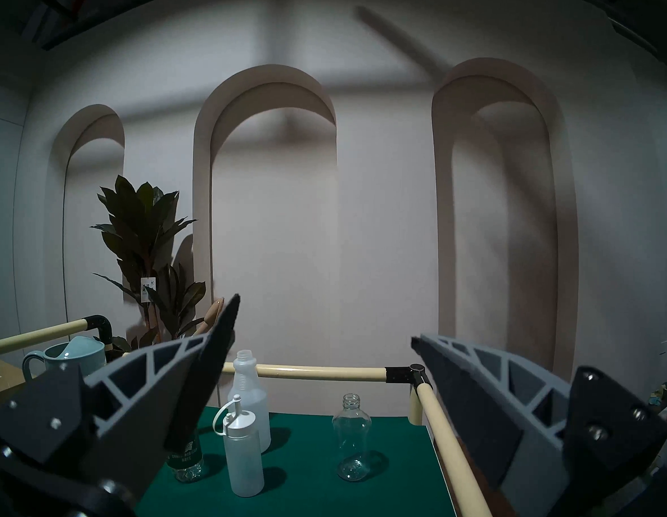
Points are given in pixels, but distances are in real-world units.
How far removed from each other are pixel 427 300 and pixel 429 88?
110.7 cm

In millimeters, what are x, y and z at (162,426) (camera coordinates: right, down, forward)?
(-48, 47, 68)

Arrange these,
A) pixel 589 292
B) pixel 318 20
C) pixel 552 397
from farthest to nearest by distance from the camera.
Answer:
pixel 318 20 > pixel 589 292 > pixel 552 397

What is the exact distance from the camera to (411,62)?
1.364 metres

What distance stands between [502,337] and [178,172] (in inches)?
81.78

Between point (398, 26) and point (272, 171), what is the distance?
43.24 inches

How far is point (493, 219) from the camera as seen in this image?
153.1 cm

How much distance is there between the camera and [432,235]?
137.0 cm

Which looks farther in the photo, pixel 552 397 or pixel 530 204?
pixel 530 204

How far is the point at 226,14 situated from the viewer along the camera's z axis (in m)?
1.426

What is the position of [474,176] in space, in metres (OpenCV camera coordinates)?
(0.818, -0.472, 1.537)

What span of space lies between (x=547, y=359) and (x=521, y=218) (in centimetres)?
87.1

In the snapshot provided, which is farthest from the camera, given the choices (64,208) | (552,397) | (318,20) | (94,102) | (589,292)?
(64,208)

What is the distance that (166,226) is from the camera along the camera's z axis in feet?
4.677

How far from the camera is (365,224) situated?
139.6cm

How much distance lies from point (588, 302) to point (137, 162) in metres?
2.658

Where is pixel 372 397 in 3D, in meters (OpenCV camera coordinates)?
(0.206, 0.734, 1.417)

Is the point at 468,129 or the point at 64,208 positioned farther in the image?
the point at 64,208

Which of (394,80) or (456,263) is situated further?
(456,263)

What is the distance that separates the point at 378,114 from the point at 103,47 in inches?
81.16

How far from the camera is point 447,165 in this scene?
154.8cm

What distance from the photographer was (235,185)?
1.628 meters

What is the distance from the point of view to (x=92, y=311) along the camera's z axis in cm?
169.6
